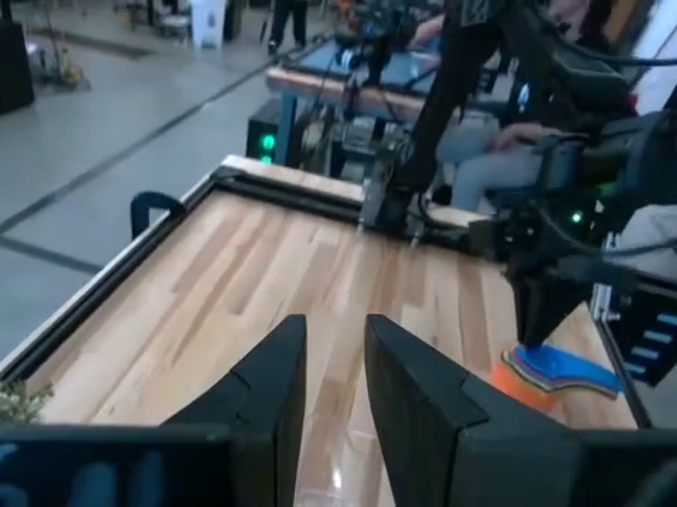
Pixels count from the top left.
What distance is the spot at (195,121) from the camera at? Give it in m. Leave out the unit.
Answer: 3.55
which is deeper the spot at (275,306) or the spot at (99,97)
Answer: spot at (99,97)
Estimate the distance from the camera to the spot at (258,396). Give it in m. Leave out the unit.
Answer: 0.07
